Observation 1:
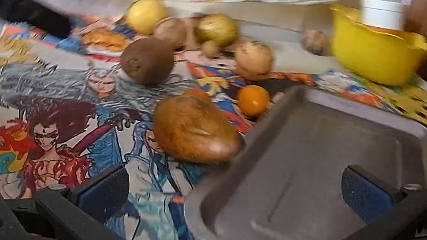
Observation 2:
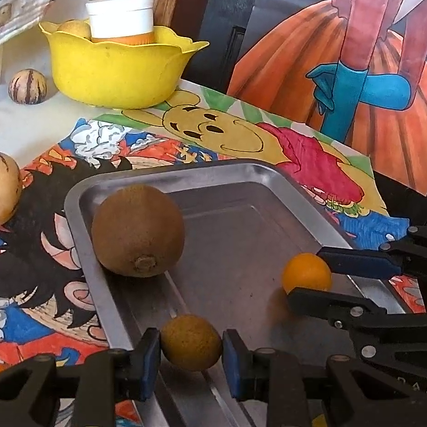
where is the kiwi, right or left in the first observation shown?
left
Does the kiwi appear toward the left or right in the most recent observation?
left
